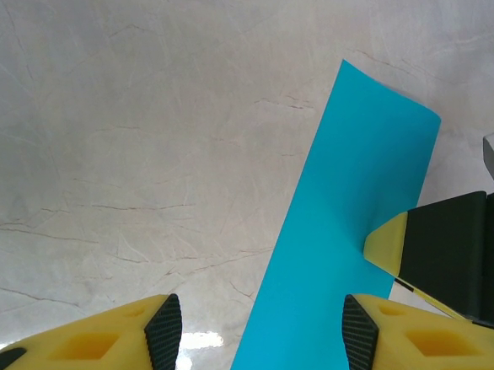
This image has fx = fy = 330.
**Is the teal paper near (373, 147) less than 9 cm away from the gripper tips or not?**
no

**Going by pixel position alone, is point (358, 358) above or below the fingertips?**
below

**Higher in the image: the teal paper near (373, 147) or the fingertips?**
the teal paper near (373, 147)

